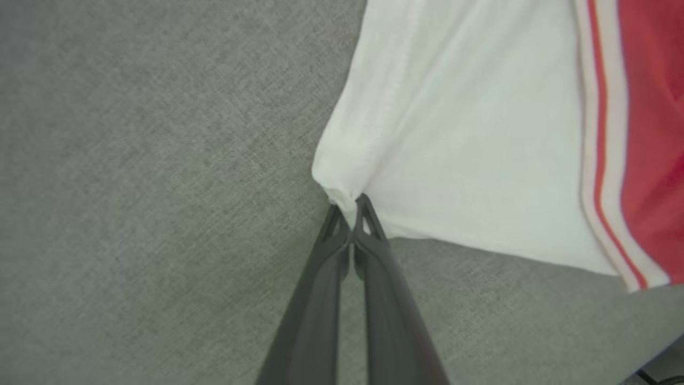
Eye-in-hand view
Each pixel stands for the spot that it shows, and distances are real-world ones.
- What is the direct line distance between the spot at column 418, row 16 and the spot at column 66, row 209?
- ~140 mm
- How far away from the viewer does the white sleeve at pixel column 470, row 161 sit?
- ~96 mm
- How much distance separates the camera from the spot at column 554, row 239?
- ~105 mm
- Camera distance of the spot at column 264, row 243?
- ~94 mm
- Distance between the white sleeve at pixel column 470, row 161 and the spot at column 264, row 243 please
- ~82 mm
- In this picture, how far from the camera is the spot at column 70, row 242?
- ~90 mm
